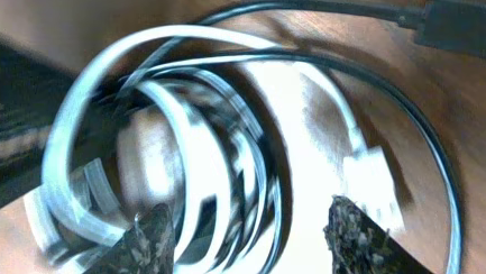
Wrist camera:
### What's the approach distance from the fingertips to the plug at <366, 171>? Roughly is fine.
3 cm

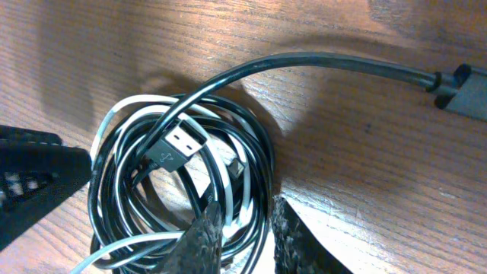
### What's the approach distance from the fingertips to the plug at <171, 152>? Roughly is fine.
2 cm

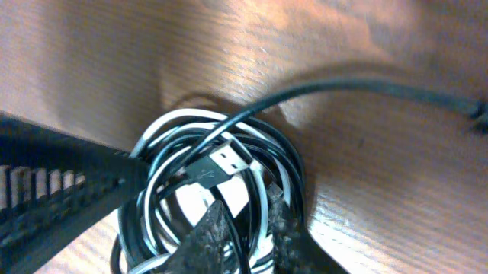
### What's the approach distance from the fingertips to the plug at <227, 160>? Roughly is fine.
2 cm

